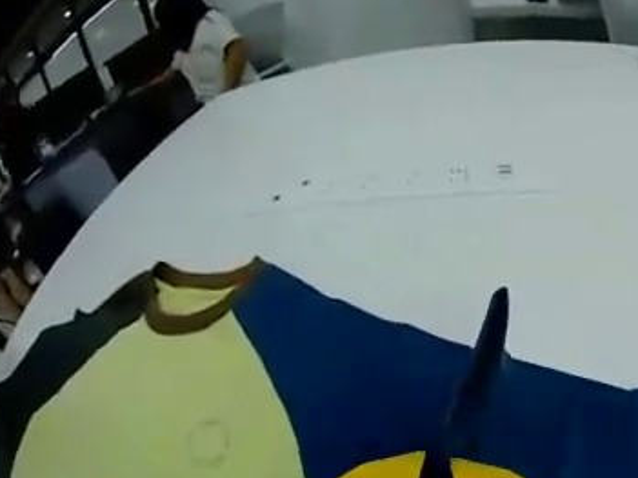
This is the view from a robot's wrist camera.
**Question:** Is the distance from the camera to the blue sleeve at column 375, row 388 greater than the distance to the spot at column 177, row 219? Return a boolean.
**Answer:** false

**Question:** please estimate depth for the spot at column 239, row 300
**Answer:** 11.6in

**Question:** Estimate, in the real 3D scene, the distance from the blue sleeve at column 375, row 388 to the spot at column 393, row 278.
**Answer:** 3.4in

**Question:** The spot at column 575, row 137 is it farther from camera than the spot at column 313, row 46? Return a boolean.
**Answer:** false

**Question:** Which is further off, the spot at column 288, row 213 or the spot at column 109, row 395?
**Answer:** the spot at column 288, row 213

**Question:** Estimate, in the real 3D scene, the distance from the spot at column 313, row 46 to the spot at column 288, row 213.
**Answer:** 94.2in

